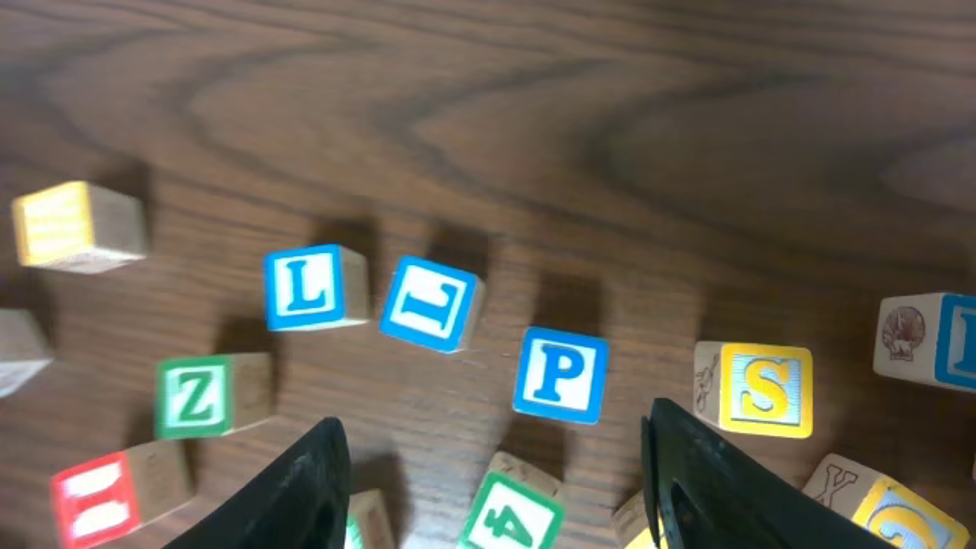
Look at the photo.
Moving the small pale wooden cube seen at 923,336 which way, right or left, would make it less off-centre in the picture?
left
Is it untrue that the block seen at 80,226 is not right of the small pale wooden cube seen at 923,336?
no
Measuring in pixels up from the bottom edge of the photo, is the block seen at 80,226 at a lesser height than the small pale wooden cube seen at 923,336?
no
